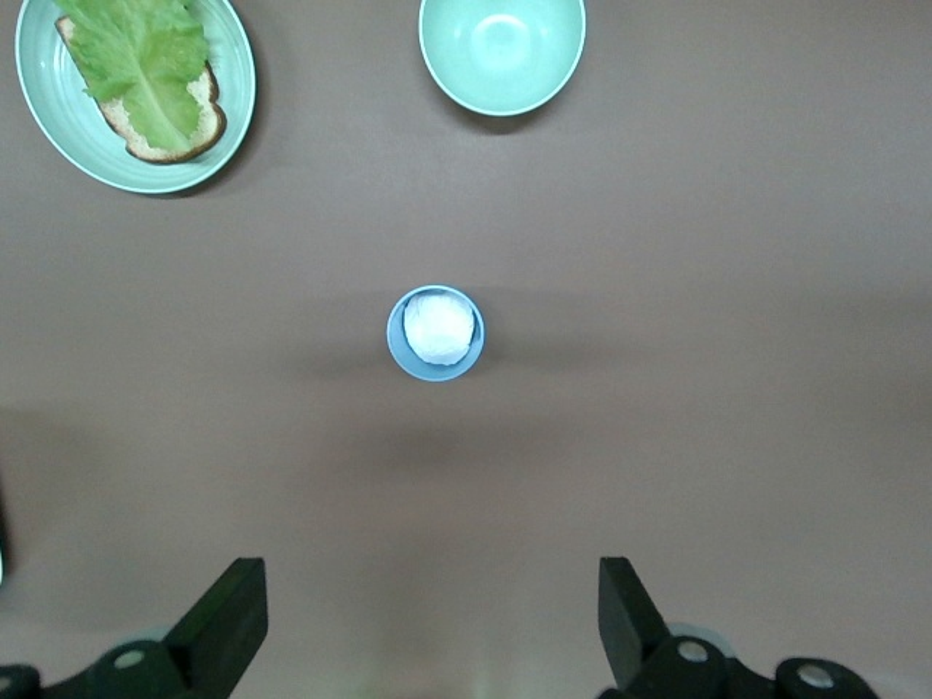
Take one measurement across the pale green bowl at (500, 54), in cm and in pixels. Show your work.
Actual span ~ 12.8 cm
Edges: (424, 58), (578, 58)
Apparent span = 578 - 424 = 154 px
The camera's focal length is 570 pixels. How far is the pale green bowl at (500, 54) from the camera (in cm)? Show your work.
Distance from the camera = focal length * actual span / apparent span = 570 * 12.8 / 154 = 47.4 cm
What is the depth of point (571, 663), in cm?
64.7
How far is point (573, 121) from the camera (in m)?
0.51
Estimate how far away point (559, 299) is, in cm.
55.1
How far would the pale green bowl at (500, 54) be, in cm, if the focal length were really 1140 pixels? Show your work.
Distance from the camera = focal length * actual span / apparent span = 1140 * 12.8 / 154 = 94.8 cm
